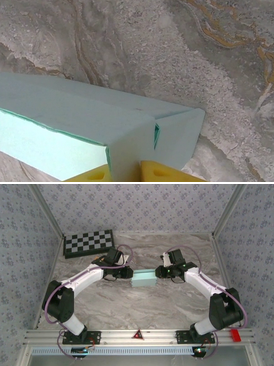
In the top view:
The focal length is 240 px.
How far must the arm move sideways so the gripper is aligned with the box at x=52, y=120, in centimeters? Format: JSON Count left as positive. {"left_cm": 2.9}
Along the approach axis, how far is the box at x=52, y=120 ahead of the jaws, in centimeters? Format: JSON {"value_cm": 0.8}
